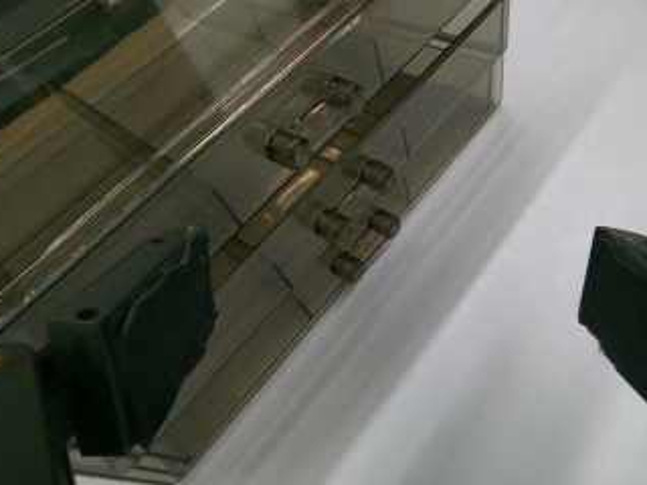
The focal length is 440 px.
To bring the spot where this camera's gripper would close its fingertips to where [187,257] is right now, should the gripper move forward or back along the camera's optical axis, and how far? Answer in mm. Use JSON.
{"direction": "back", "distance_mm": 23}

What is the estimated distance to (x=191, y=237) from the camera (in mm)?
91

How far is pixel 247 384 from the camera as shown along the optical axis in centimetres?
17.4

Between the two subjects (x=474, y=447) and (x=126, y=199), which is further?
(x=474, y=447)

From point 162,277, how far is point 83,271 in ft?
0.122

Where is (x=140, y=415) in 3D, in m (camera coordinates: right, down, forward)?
(-0.029, 0.027, 0.072)

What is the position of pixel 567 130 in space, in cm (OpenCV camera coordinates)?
(12.1, -5.6, 20.7)

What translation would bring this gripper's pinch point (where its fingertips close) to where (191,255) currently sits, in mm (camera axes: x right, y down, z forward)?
(-47, 1, -21)

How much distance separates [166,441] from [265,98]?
118 millimetres

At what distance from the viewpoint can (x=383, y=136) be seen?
16.3 cm

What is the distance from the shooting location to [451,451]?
14.9cm

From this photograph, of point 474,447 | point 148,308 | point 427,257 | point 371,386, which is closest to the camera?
point 148,308

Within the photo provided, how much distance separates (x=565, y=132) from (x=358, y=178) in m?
0.121

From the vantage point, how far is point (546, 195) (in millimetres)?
191

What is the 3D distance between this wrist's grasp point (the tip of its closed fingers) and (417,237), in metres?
0.091

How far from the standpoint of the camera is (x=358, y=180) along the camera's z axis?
0.160 metres

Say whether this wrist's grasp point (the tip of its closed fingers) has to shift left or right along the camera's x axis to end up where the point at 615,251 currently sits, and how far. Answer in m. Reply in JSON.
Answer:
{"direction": "right", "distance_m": 0.037}

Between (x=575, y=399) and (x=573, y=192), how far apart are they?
92 millimetres

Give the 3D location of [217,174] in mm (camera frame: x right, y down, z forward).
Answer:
(-28, -18, 122)

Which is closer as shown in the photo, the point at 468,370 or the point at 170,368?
the point at 170,368

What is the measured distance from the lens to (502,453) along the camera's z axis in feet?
0.473

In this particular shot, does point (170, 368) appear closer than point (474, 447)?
Yes

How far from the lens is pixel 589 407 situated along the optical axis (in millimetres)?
143

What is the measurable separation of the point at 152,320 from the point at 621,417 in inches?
5.94

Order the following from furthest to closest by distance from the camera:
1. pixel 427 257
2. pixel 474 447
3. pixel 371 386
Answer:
pixel 427 257 > pixel 371 386 > pixel 474 447

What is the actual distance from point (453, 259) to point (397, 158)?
51 millimetres

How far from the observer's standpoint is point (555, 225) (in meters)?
0.182
